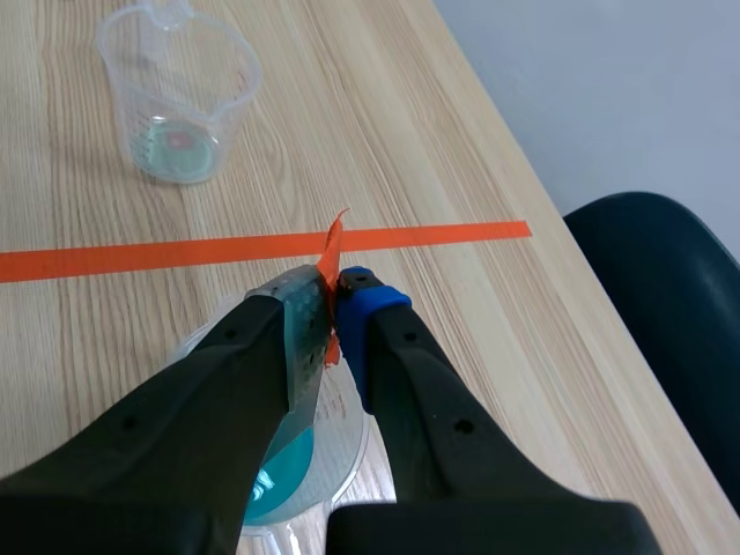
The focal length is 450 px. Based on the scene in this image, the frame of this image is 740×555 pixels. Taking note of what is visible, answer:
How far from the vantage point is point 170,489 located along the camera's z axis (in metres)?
0.062

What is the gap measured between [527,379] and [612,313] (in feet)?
0.520

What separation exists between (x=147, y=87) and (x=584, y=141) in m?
0.890

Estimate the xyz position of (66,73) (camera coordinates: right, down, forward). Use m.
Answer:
(-0.236, -0.153, 0.339)

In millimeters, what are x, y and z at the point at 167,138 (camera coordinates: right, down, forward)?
(-131, -85, 280)

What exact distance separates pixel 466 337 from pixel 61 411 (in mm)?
276

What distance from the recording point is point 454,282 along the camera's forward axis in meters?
0.396

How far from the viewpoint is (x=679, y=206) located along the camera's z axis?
1.614 feet

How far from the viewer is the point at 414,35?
22.93 inches

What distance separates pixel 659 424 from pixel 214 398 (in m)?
0.463

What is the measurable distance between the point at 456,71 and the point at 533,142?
47.8cm

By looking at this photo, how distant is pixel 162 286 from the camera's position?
28.9 cm

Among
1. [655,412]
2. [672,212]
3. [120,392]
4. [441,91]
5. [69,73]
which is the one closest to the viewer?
[120,392]

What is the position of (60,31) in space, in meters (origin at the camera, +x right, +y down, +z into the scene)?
(-0.252, -0.194, 0.356)

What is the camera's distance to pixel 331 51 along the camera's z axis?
1.610ft

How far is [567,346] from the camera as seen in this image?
415 mm

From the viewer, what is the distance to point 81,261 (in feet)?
0.903

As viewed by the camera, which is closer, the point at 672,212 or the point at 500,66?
the point at 672,212

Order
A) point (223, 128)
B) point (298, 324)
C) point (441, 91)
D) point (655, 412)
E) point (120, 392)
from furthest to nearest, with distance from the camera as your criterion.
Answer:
point (441, 91)
point (655, 412)
point (223, 128)
point (120, 392)
point (298, 324)

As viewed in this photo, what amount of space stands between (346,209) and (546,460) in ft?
0.835

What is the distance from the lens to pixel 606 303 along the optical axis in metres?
0.472

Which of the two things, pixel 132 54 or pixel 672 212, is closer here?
pixel 132 54

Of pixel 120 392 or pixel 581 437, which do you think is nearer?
pixel 120 392
